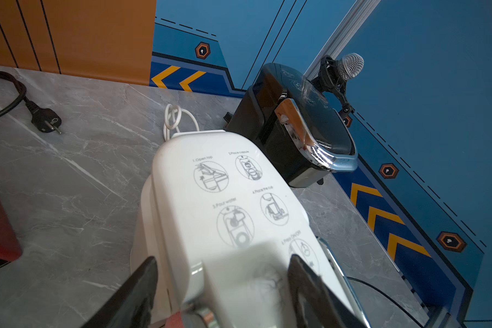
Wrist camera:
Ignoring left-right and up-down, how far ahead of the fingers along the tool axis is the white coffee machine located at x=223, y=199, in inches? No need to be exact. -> Something like 1 inch.
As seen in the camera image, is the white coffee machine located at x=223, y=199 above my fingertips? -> Yes.
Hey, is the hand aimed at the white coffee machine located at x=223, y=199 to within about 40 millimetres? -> yes
